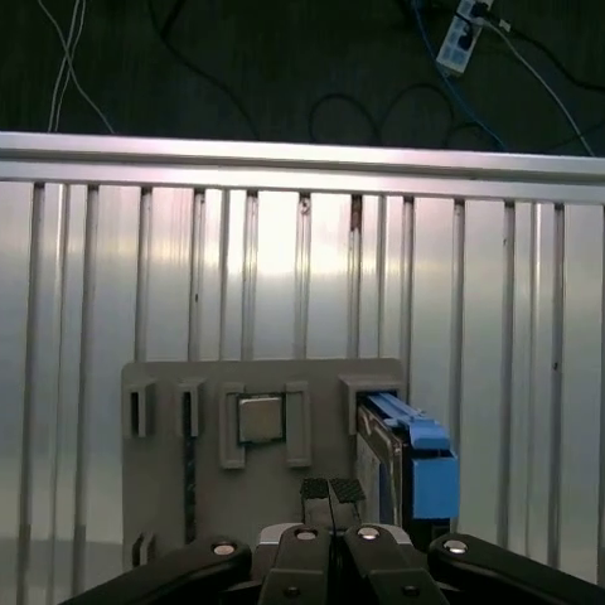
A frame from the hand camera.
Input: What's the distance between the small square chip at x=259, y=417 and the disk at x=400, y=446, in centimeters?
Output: 15.3 cm
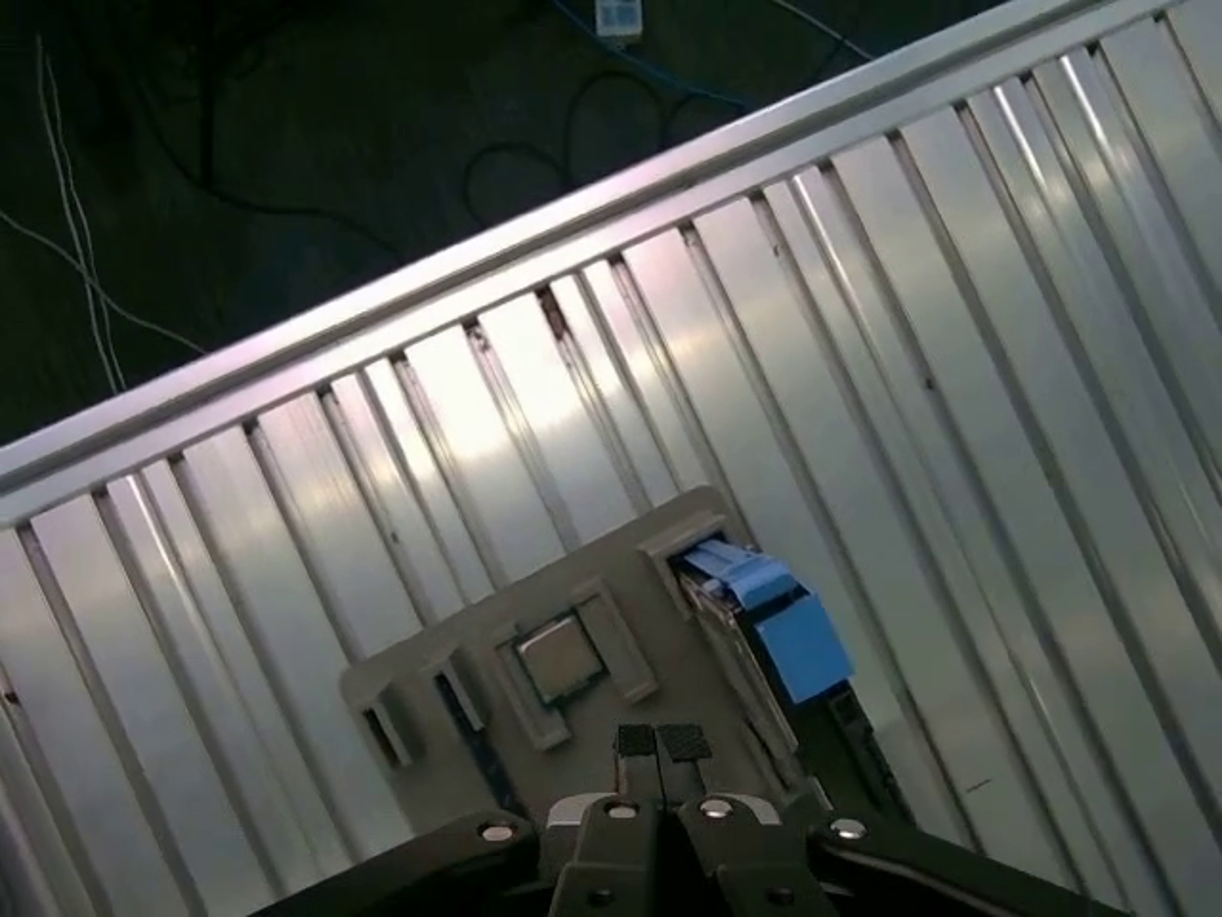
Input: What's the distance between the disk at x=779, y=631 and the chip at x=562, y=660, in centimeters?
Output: 16.2 cm
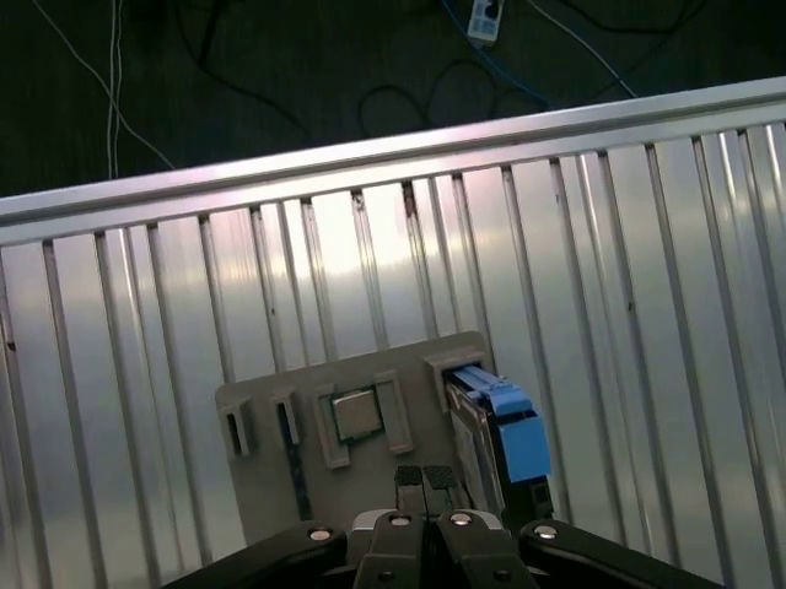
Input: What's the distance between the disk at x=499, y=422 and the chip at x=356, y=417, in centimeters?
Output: 15.8 cm
